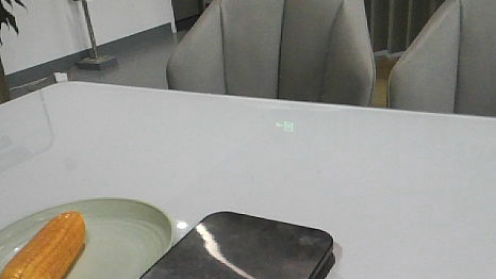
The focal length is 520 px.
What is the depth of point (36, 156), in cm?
79.7
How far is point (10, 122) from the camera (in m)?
0.937
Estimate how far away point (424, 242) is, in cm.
53.3
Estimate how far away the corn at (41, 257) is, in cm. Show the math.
Actual span ≈ 4.6 cm
Endpoints: (27, 243), (62, 278)
Span in the image = √((62 - 27)² + (278 - 243)²) = 49 px
Depth = focal length × actual span / span in the image = 520 × 4.6 / 49 = 48.8 cm
